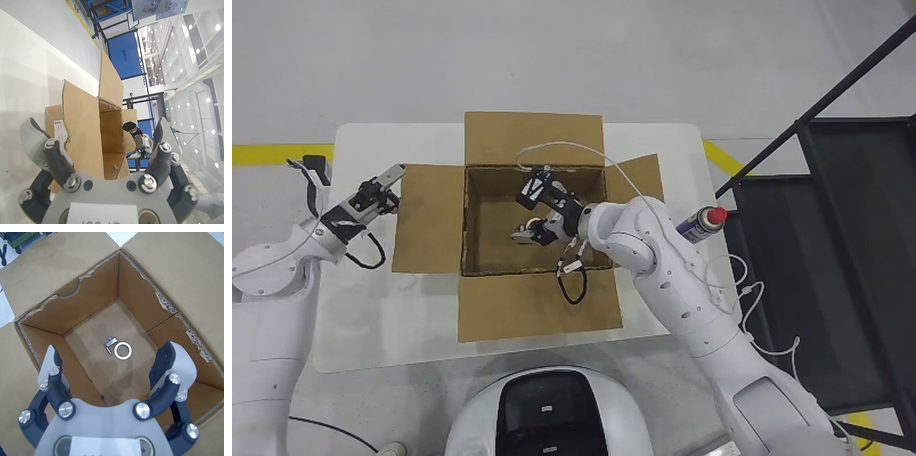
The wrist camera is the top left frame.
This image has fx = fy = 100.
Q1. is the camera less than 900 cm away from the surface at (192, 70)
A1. yes

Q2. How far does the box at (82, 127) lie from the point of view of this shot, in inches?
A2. 6.0 in

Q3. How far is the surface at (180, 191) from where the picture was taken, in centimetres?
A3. 6.4 cm

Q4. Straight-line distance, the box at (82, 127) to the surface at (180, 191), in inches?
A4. 5.1 in

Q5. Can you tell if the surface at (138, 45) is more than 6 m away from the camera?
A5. no

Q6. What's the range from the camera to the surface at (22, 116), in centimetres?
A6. 21.4 cm

